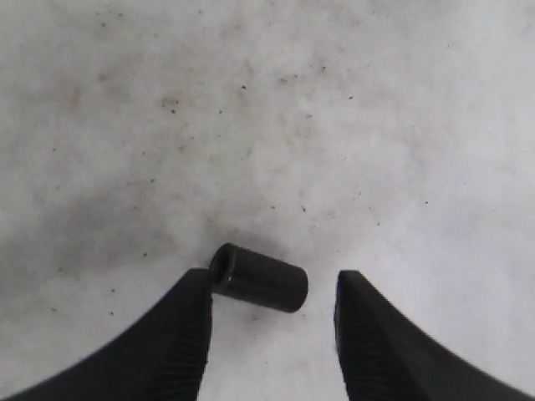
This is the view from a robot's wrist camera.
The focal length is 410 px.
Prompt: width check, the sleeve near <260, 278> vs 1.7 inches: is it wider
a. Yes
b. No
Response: b.

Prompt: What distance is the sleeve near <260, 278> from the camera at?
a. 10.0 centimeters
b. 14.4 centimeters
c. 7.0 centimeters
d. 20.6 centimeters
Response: b.

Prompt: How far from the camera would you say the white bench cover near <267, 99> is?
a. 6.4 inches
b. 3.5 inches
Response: a.

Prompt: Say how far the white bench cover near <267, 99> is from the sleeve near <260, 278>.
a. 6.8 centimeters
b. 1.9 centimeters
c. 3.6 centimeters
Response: a.

